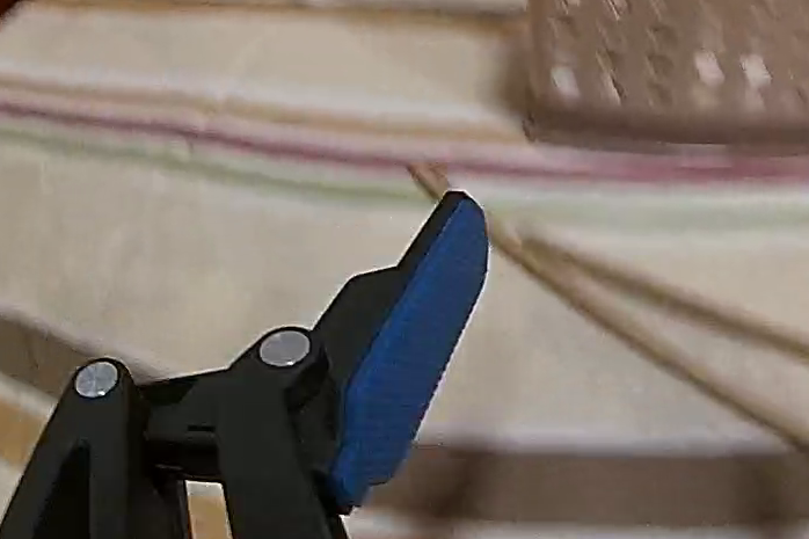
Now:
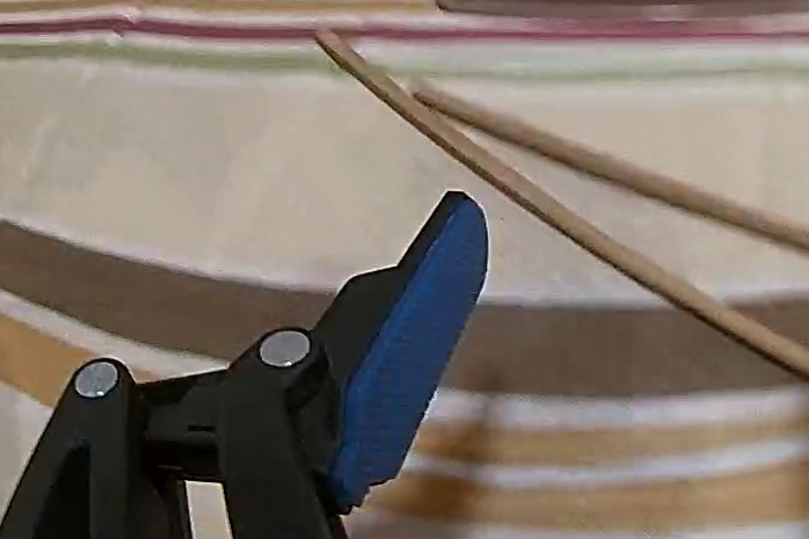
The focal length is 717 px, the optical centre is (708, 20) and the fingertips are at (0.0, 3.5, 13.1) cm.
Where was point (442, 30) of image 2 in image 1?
[538, 168]
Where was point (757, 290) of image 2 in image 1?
out of view
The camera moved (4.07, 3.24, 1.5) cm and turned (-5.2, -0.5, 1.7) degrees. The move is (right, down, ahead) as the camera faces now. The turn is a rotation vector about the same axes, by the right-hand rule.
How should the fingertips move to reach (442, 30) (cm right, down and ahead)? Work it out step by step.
Same point in image 1: (538, 168)
Lens distortion: too large to triangulate
Depth: about 27.6 cm
Right of the camera: about -10.8 cm
Down from the camera: about 0.4 cm
From the fingertips = (right, down, depth) - fingertips = (-10.8, 0.4, 27.6) - (0.0, 3.5, 13.1) = (-10.8, -3.1, 14.5) cm
Is that point where the fingertips would close? no
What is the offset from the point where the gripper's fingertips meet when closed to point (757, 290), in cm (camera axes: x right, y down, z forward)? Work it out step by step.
Same point in image 1: out of view, so can't triangulate
Depth: about 19.1 cm
Right of the camera: about 1.4 cm
Down from the camera: about 7.6 cm
From the fingertips = (right, down, depth) - fingertips = (1.4, 7.6, 19.1) - (0.0, 3.5, 13.1) = (1.4, 4.1, 6.0) cm
Is that point where the fingertips would close? no
